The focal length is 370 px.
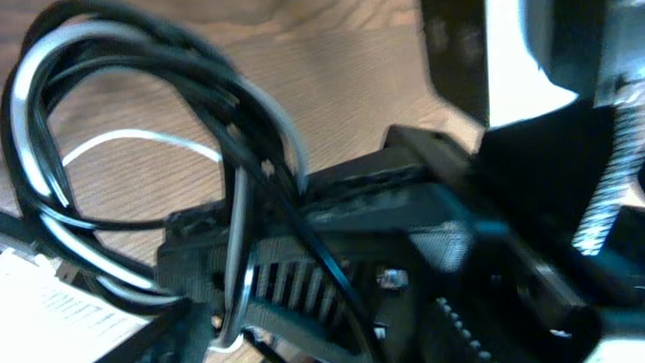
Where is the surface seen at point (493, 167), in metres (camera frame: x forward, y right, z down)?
(0.118, 0.054, -0.004)

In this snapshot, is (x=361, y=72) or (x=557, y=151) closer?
(x=557, y=151)

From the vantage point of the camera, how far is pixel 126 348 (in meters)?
0.07

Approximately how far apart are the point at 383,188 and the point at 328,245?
25 millimetres

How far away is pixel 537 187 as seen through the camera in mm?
102

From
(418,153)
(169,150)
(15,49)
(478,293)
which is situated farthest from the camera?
(169,150)

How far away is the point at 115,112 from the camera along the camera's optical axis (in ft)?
0.71

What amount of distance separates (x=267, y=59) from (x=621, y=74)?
27.4 centimetres

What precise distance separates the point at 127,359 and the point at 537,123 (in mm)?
108

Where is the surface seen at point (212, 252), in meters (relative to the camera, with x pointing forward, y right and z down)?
(0.098, -0.029, 0.019)

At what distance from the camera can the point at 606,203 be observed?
0.09m

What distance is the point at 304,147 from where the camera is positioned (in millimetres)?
365

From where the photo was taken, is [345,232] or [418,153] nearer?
[345,232]

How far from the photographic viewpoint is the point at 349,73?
16.68 inches

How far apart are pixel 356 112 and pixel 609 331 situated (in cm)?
39.8

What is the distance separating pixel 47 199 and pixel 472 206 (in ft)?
0.38

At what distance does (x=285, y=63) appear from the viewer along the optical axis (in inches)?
13.08

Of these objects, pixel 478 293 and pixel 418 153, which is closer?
pixel 478 293

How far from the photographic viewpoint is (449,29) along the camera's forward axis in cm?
9.4

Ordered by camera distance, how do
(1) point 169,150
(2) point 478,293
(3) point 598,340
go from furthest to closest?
(1) point 169,150 > (2) point 478,293 > (3) point 598,340

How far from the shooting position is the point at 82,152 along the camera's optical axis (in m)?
0.20

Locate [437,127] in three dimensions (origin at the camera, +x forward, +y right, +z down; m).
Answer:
(0.726, 0.224, -0.105)
